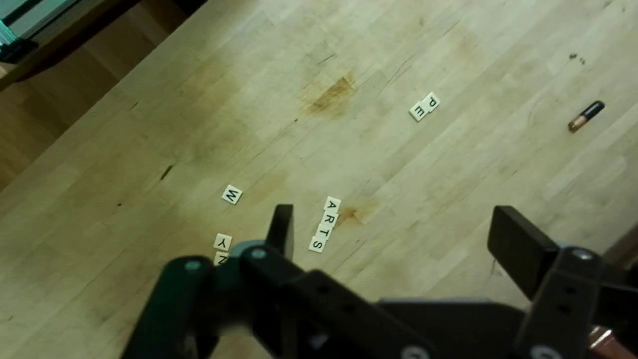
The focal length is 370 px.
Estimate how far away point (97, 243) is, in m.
0.44
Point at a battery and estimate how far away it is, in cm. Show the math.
Location: (586, 116)
Endpoints: (569, 129), (602, 102)
Size in pixels = sqrt((602 - 569)^2 + (129 - 102)^2) = 43 px
Actual size: about 5.6 cm
Depth = focal length * actual size / size in pixels = 370 * 5.6 / 43 = 48.2 cm
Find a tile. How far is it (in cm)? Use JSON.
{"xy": [332, 205], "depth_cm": 46.8}
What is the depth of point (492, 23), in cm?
45.6
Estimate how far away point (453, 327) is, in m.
0.09
